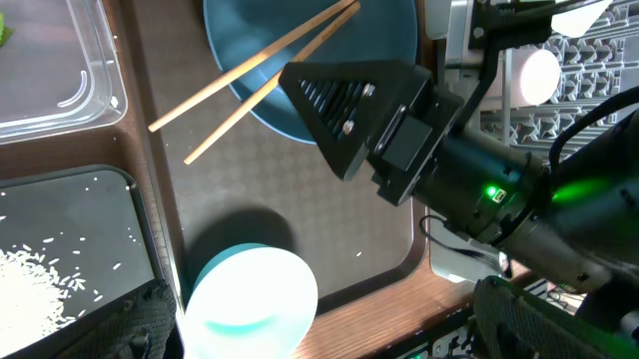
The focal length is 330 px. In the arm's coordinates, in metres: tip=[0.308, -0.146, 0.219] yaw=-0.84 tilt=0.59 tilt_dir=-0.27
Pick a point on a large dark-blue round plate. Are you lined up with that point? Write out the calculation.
Large dark-blue round plate: at (247, 23)
Spot straight below the gripper: (197, 182)
Gap right in the picture ≈ 0.048 m
Gap up in the picture ≈ 0.141 m
Picture right, in the arm's axes = (cos(yaw), sin(yaw)) = (cos(-0.84), sin(-0.84)) = (0.667, -0.745)
Picture up, in the arm's axes = (-sin(yaw), cos(yaw)) = (0.745, 0.667)
Move = gap right × picture right + gap up × picture up = 0.048 × (0.667, -0.745) + 0.141 × (0.745, 0.667) = (0.137, 0.058) m
Goal = tip + move = (0.308, -0.146) + (0.137, 0.058) = (0.445, -0.088) m
Distance to move = √(0.137² + 0.058²) = 0.149 m
Lined up (within 0.02 m)? 0.149 ≥ 0.02, so no
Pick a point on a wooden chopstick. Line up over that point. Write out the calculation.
Wooden chopstick: at (261, 94)
Spot straight below the gripper: (197, 182)
Gap right in the picture ≈ 0.042 m
Gap up in the picture ≈ 0.075 m
Picture right, in the arm's axes = (cos(yaw), sin(yaw)) = (cos(-0.84), sin(-0.84)) = (0.667, -0.745)
Picture up, in the arm's axes = (-sin(yaw), cos(yaw)) = (0.745, 0.667)
Move = gap right × picture right + gap up × picture up = 0.042 × (0.667, -0.745) + 0.075 × (0.745, 0.667) = (0.084, 0.019) m
Goal = tip + move = (0.308, -0.146) + (0.084, 0.019) = (0.392, -0.127) m
Distance to move = √(0.084² + 0.019²) = 0.086 m
Lined up before the move (within 0.02 m)? 0.086 ≥ 0.02, so no
